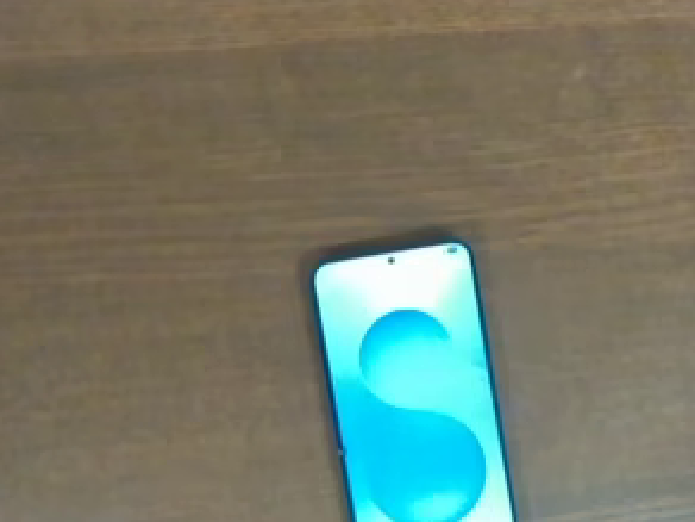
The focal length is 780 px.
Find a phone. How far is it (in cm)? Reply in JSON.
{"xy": [398, 296], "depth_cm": 35.5}
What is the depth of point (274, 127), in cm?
35.9
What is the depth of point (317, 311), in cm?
35.9
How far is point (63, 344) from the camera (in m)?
0.351
